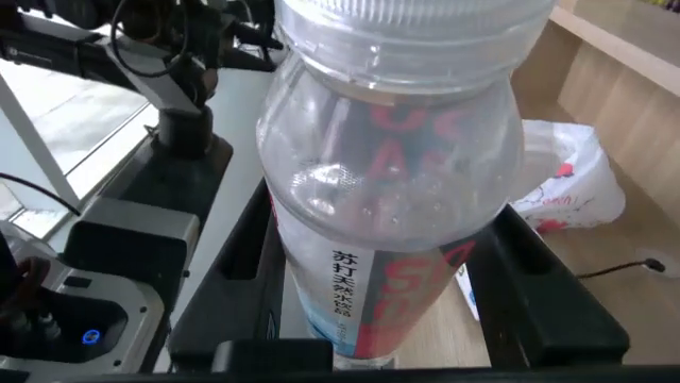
Operator: what is distance of the point at (227, 97) to the camera
(A) 433.5cm
(B) 689.7cm
(C) 272.4cm
Robot: C
Operator: How far off is the point at (615, 309) from whoever took this picture?
(A) 21.2cm
(B) 14.2cm
(C) 31.6cm
(D) 47.2cm
Robot: D
Operator: How far does the point at (77, 320) lie from the point of view of this shot?
(A) 39.8cm
(B) 74.2cm
(C) 138.3cm
Robot: A
Operator: Compute the depth of the point at (602, 99) in camera coordinates.
(A) 78.9cm
(B) 229.7cm
(C) 112.7cm
(D) 160.8cm
Robot: A
Operator: I want the depth gap: how far behind the point at (542, 327) is the point at (61, 289)?
(A) 55.3cm
(B) 33.9cm
Robot: B
Operator: Estimate the distance from the camera to the point at (22, 162).
(A) 103.3cm
(B) 178.3cm
Robot: B
